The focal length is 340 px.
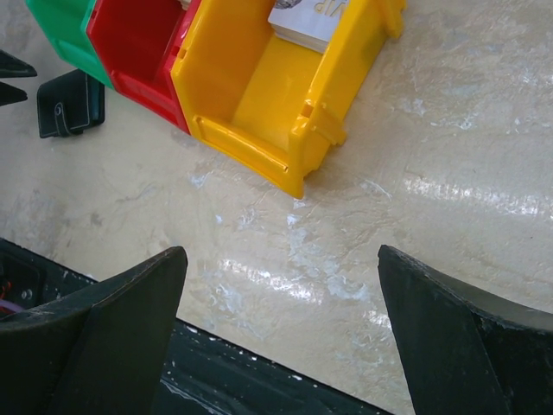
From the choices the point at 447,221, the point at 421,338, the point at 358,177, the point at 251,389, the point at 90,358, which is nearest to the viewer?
the point at 90,358

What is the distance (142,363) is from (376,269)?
191mm

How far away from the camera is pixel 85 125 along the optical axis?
0.40 metres

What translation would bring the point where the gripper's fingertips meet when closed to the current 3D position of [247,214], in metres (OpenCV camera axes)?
(-0.031, -0.016, 0.161)

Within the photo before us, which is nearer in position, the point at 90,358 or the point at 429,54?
the point at 90,358

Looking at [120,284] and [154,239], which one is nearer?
[120,284]

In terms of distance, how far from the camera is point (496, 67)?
0.23 metres

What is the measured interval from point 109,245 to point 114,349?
1.130 ft

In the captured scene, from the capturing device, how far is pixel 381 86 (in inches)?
10.28

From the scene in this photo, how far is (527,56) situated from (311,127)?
152 mm

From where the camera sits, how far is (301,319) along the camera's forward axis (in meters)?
0.28

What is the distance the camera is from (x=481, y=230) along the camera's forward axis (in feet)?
0.74

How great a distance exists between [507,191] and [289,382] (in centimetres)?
21.9

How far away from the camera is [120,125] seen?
39.3cm

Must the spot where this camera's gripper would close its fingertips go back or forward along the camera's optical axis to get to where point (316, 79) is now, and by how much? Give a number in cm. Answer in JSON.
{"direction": "forward", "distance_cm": 5.2}

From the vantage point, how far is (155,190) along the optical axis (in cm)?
36.3

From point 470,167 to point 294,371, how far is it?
0.21 metres

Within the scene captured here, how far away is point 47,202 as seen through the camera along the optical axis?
452 mm

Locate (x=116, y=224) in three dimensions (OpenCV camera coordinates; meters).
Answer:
(-0.192, 0.013, 0.389)

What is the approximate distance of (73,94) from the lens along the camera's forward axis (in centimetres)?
40.4

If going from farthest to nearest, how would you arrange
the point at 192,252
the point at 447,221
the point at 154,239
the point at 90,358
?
the point at 154,239
the point at 192,252
the point at 447,221
the point at 90,358

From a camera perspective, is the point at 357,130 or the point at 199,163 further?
the point at 199,163

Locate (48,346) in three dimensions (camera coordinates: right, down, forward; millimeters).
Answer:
(-44, 25, 63)

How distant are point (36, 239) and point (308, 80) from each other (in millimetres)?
425

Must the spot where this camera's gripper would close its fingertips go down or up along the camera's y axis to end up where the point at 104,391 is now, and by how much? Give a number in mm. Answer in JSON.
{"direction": "down", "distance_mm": 26}

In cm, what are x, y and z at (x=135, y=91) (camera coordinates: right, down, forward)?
(-14.3, -11.7, 32.5)

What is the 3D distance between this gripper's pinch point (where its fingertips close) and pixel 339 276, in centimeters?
13.3
